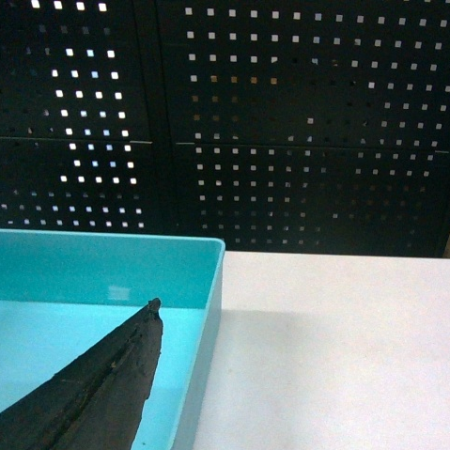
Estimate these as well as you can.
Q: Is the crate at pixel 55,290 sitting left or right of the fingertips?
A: Left.
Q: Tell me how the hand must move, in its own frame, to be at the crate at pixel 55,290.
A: Left by 0.283 meters, down by 0.212 meters, forward by 0.271 meters.
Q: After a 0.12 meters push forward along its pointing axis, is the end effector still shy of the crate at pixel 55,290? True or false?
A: True.
